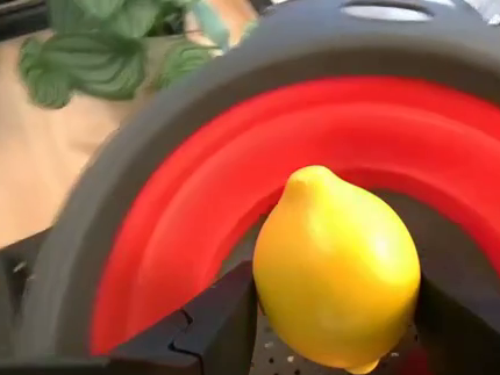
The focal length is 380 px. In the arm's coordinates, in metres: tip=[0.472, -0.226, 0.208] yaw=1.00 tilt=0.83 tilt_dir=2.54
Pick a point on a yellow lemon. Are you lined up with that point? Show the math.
Yellow lemon: pixel (336, 265)
Going straight down, the gripper lands at: (340, 272)
Offset right in the picture ≈ -0.004 m
Offset up in the picture ≈ -0.006 m
Picture right, in the arm's axes = (cos(yaw), sin(yaw)) = (cos(1.00), sin(1.00)) = (0.540, 0.841)
Picture up, in the arm's axes = (-sin(yaw), cos(yaw)) = (-0.841, 0.540)
Move = offset right · picture right + offset up · picture up = -0.004 · (0.540, 0.841) + (-0.006) · (-0.841, 0.540) = (0.003, -0.007) m
Goal = tip + move = (0.472, -0.226) + (0.003, -0.007) = (0.475, -0.233) m
Distance to move = √(0.003² + (-0.007)²) = 0.008 m
Lined up (within 0.02 m)? 0.008 < 0.02, so yes
